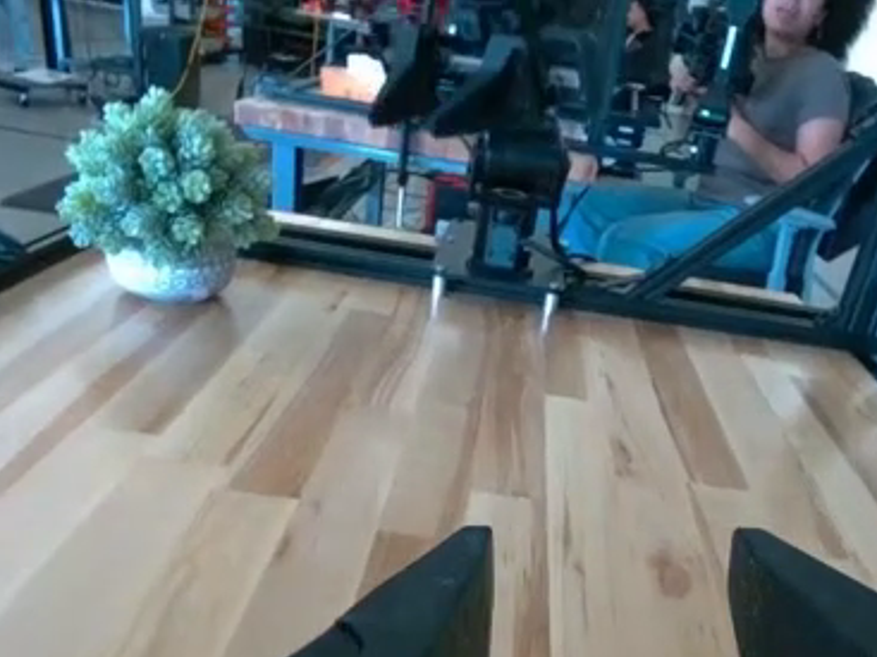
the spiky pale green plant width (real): 0.15 m.
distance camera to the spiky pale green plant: 0.53 m.
